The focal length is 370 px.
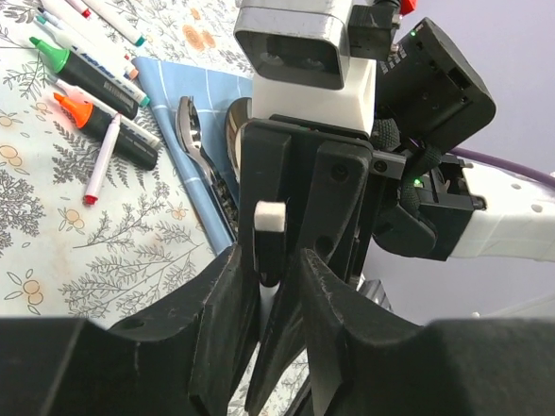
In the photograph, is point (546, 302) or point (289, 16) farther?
point (546, 302)

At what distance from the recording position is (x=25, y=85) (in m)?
0.28

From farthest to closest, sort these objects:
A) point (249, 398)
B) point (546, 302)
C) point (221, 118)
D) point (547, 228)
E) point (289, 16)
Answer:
point (221, 118), point (546, 302), point (547, 228), point (249, 398), point (289, 16)

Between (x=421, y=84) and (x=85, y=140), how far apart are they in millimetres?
262

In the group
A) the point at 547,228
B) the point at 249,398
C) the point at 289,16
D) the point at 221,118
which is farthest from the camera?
the point at 221,118

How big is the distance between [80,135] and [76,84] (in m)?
0.04

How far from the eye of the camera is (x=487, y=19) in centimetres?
60.4

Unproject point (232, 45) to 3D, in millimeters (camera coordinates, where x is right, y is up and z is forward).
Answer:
(-73, 264, 601)

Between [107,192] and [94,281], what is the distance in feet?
0.25

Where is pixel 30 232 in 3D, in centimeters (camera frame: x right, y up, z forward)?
(-16.7, -1.7, 24.6)

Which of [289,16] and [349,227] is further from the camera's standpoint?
[349,227]

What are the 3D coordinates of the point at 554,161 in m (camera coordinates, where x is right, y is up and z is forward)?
(0.451, 0.075, 0.602)

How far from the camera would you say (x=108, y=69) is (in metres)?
0.34

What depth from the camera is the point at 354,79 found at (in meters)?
0.16

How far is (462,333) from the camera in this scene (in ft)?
0.11

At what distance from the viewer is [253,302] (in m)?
0.16

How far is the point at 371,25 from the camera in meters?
0.13

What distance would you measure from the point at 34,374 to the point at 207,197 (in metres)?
0.38

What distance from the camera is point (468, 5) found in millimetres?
611

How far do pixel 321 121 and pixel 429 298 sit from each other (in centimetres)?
68.6

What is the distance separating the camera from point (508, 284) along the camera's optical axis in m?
0.68

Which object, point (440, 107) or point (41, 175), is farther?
point (41, 175)

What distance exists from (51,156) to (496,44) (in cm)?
66.5
